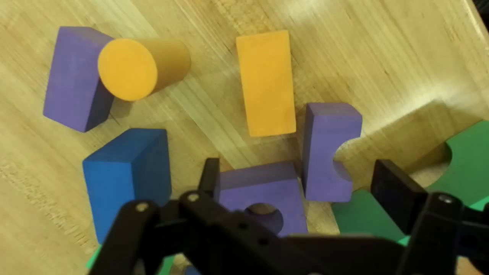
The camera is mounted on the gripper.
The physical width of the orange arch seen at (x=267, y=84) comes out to 37 millimeters.
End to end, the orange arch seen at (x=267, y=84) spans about 76 millimeters.
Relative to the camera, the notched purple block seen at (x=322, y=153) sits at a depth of 223 millimeters.
